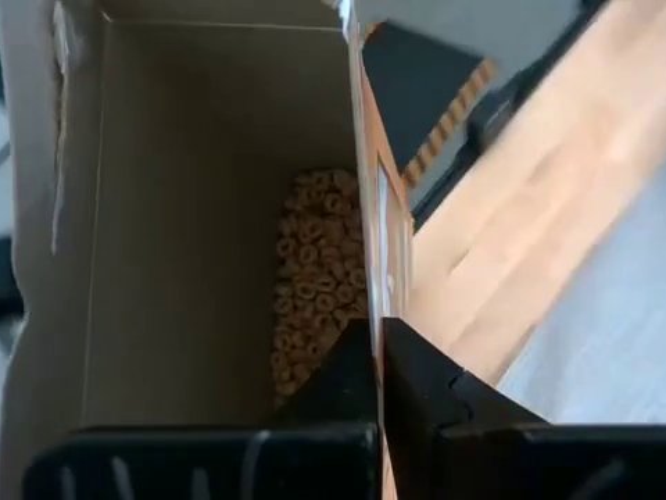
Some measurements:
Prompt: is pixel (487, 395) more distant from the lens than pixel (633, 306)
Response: No.

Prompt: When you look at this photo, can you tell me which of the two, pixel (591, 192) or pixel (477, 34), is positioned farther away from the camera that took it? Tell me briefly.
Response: Pixel (477, 34) is the more distant one.

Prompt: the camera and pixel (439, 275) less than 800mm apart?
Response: Yes.

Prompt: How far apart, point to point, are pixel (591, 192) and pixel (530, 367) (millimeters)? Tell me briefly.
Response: 191mm

